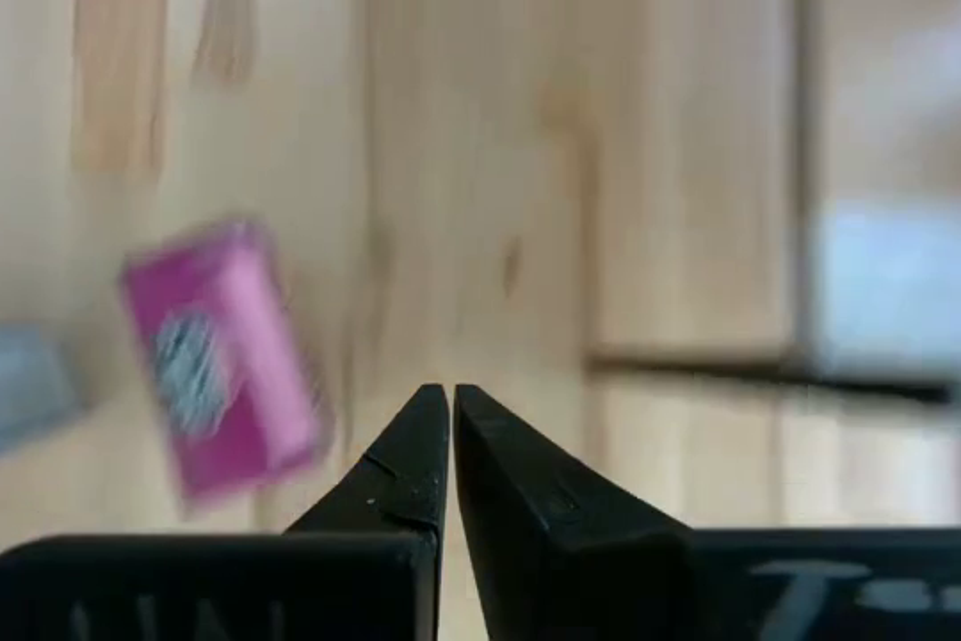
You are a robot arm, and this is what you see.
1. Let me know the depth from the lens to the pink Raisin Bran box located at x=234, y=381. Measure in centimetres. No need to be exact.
16 cm
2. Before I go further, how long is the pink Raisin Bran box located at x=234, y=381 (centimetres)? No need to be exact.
7 cm
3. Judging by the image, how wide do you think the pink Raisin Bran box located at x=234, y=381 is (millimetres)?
39 mm
